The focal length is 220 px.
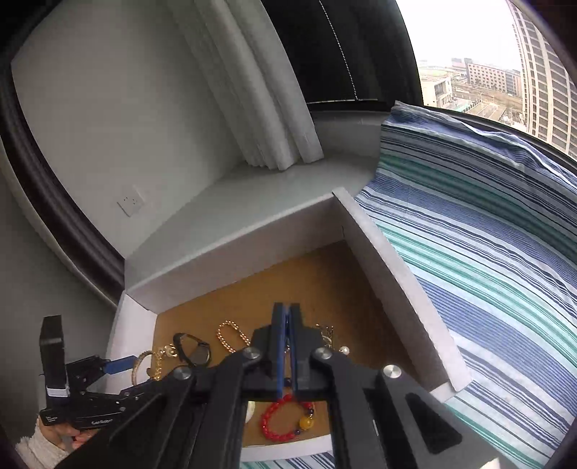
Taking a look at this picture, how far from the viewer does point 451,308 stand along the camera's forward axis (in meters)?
0.228

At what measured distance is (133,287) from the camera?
362mm

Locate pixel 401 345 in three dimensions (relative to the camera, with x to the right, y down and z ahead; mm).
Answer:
(141, 119, 227)

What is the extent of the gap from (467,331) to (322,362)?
0.261m

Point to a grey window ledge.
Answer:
[252,202]

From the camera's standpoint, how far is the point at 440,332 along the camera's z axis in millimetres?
139

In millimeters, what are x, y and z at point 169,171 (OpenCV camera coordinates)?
(-444, -292, 723)

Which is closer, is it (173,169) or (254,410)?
(254,410)

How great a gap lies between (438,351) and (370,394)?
11.6 cm

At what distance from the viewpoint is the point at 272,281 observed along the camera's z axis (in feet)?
1.223

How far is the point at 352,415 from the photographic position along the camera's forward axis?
47 mm

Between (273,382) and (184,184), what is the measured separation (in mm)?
868

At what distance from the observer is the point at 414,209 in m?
0.367

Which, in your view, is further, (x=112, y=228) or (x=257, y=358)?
(x=112, y=228)

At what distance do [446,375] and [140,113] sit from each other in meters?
0.973

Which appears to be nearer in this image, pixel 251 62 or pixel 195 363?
pixel 195 363

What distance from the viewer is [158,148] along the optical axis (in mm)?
660

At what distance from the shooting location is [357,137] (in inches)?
20.04
